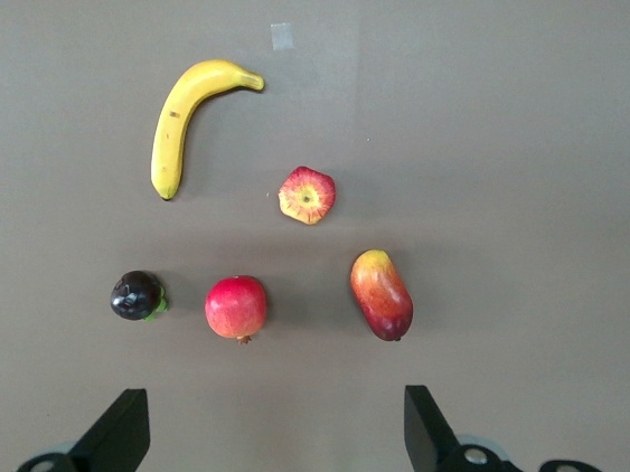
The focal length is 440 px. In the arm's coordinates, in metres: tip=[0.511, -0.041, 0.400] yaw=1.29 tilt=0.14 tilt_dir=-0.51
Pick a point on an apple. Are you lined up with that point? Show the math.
Apple: pixel (309, 195)
Where the gripper would land: (307, 219)
Error right in the image ≈ 0.002 m
Error up in the image ≈ 0.029 m
Image right, in the arm's axes = (cos(yaw), sin(yaw)) = (cos(1.29), sin(1.29)) = (0.277, 0.961)
Image up, in the arm's axes = (-sin(yaw), cos(yaw)) = (-0.961, 0.277)
Move = error right · image right + error up · image up = 0.002 · (0.277, 0.961) + 0.029 · (-0.961, 0.277) = (-0.027, 0.010) m
Target = tip + move = (0.511, -0.041) + (-0.027, 0.010) = (0.484, -0.031) m
Distance to move = √((-0.027)² + 0.010²) = 0.029 m
Lined up (within 0.02 m)? 0.029 ≥ 0.02, so no
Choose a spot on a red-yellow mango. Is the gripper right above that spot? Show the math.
Red-yellow mango: pixel (382, 293)
Where the gripper would land: (307, 219)
Error right in the image ≈ 0.088 m
Error up in the image ≈ -0.092 m
Image right, in the arm's axes = (cos(yaw), sin(yaw)) = (cos(1.29), sin(1.29)) = (0.277, 0.961)
Image up, in the arm's axes = (-sin(yaw), cos(yaw)) = (-0.961, 0.277)
Move = error right · image right + error up · image up = 0.088 · (0.277, 0.961) + (-0.092) · (-0.961, 0.277) = (0.113, 0.059) m
Target = tip + move = (0.511, -0.041) + (0.113, 0.059) = (0.624, 0.018) m
Distance to move = √(0.113² + 0.059²) = 0.127 m
Lined up (within 0.02 m)? 0.127 ≥ 0.02, so no
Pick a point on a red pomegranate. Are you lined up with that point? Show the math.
Red pomegranate: pixel (237, 308)
Where the gripper would land: (307, 219)
Error right in the image ≈ -0.086 m
Error up in the image ≈ -0.107 m
Image right, in the arm's axes = (cos(yaw), sin(yaw)) = (cos(1.29), sin(1.29)) = (0.277, 0.961)
Image up, in the arm's axes = (-sin(yaw), cos(yaw)) = (-0.961, 0.277)
Move = error right · image right + error up · image up = -0.086 · (0.277, 0.961) + (-0.107) · (-0.961, 0.277) = (0.079, -0.112) m
Target = tip + move = (0.511, -0.041) + (0.079, -0.112) = (0.590, -0.153) m
Distance to move = √(0.079² + (-0.112)²) = 0.137 m
Lined up (within 0.02 m)? 0.137 ≥ 0.02, so no
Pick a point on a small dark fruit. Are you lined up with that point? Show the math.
Small dark fruit: pixel (138, 296)
Where the gripper would land: (307, 219)
Error right in the image ≈ -0.214 m
Error up in the image ≈ -0.097 m
Image right, in the arm's axes = (cos(yaw), sin(yaw)) = (cos(1.29), sin(1.29)) = (0.277, 0.961)
Image up, in the arm's axes = (-sin(yaw), cos(yaw)) = (-0.961, 0.277)
Move = error right · image right + error up · image up = -0.214 · (0.277, 0.961) + (-0.097) · (-0.961, 0.277) = (0.034, -0.233) m
Target = tip + move = (0.511, -0.041) + (0.034, -0.233) = (0.545, -0.274) m
Distance to move = √(0.034² + (-0.233)²) = 0.235 m
Lined up (within 0.02 m)? 0.235 ≥ 0.02, so no
